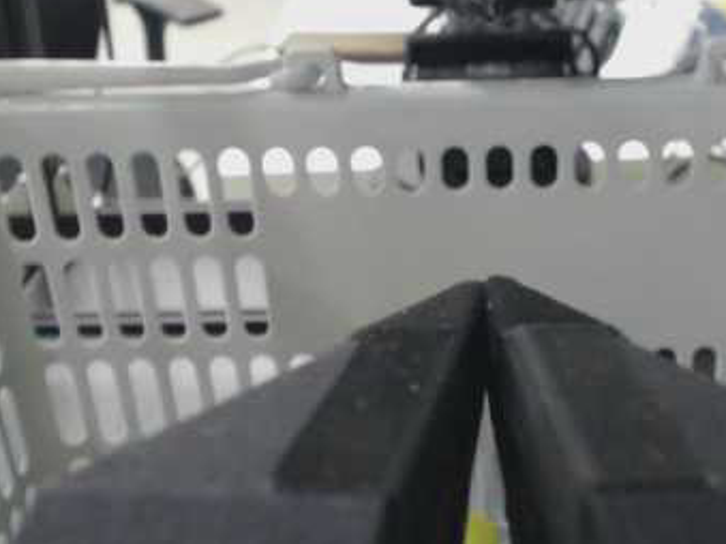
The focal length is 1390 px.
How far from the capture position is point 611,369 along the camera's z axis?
116 mm

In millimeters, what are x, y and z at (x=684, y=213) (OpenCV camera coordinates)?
(111, -20, 474)

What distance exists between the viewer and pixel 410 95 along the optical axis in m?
0.460

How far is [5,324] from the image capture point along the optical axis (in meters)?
0.509

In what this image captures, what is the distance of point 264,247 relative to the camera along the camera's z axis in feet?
1.614

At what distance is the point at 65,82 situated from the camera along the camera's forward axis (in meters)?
0.477

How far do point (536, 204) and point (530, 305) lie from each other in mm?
332

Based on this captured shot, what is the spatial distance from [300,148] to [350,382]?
1.184ft

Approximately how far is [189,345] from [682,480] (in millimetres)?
438

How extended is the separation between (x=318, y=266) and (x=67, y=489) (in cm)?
40.4

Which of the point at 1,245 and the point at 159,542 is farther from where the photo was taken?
the point at 1,245

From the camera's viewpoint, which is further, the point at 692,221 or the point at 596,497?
the point at 692,221

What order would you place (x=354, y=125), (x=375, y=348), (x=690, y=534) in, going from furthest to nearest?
1. (x=354, y=125)
2. (x=375, y=348)
3. (x=690, y=534)

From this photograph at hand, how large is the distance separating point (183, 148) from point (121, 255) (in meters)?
0.053

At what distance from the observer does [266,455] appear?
0.096 metres

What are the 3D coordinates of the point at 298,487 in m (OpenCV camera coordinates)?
(-0.004, 0.014, 0.090)

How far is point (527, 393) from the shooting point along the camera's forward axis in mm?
122

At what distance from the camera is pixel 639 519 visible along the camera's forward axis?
8.5 cm

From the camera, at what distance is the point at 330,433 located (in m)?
0.102

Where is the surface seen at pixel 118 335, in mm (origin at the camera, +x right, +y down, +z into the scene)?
(-90, 23, 522)

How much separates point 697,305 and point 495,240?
0.251 ft

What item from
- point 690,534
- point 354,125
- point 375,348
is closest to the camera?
point 690,534

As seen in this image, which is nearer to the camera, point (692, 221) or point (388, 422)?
point (388, 422)
